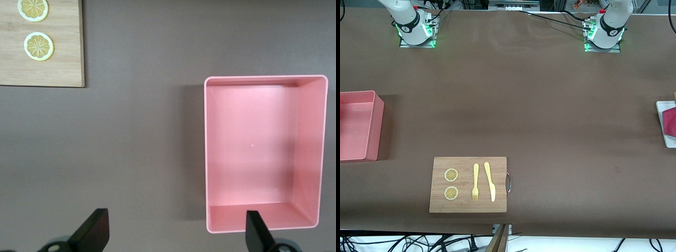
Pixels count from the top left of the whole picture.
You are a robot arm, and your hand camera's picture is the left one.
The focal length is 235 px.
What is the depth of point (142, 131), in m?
0.547
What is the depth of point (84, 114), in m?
0.534
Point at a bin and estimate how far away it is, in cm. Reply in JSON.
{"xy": [308, 147], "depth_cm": 52.0}
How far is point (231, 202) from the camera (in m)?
0.585
